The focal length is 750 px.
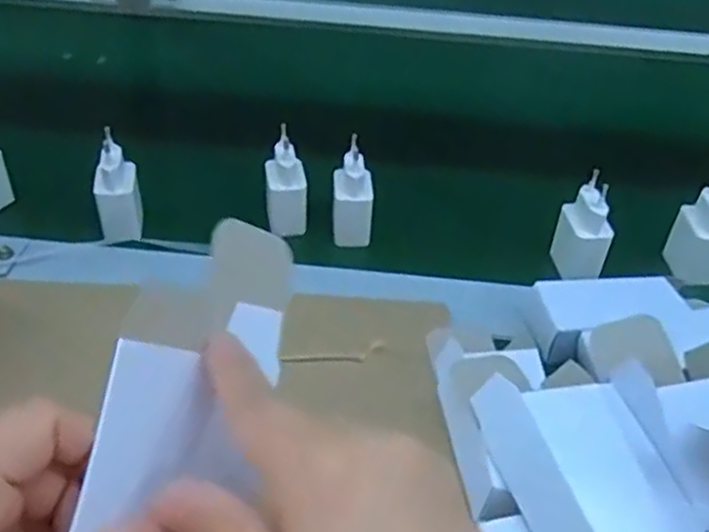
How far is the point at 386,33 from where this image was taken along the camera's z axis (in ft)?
2.57

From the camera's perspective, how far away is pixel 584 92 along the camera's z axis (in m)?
0.81

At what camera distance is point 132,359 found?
0.22 meters

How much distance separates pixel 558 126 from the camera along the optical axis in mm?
827

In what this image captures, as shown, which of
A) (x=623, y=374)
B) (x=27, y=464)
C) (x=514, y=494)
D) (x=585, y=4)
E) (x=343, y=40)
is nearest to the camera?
(x=27, y=464)

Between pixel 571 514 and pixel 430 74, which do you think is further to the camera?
pixel 430 74

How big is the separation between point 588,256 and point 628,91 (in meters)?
0.35

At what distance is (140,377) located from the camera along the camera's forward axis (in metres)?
0.22

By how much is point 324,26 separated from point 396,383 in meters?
0.45

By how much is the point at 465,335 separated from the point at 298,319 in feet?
0.36

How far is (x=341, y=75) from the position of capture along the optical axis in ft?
2.60

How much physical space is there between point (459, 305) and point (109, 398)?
0.32 metres

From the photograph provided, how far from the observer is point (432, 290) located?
51.3cm

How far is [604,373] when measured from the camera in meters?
0.42

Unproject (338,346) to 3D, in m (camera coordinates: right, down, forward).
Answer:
(-0.009, 0.049, 0.456)

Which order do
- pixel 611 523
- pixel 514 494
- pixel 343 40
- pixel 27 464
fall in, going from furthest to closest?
pixel 343 40
pixel 514 494
pixel 611 523
pixel 27 464

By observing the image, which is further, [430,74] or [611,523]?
[430,74]

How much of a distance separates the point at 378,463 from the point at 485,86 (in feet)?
2.22

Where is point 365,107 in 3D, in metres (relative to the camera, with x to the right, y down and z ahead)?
(0.012, -0.172, 0.813)

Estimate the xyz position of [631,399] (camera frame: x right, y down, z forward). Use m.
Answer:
(0.145, 0.070, 0.393)

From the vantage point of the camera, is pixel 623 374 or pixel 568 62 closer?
pixel 623 374

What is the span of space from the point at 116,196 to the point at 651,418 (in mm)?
377

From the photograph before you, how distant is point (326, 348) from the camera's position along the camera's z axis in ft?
1.49
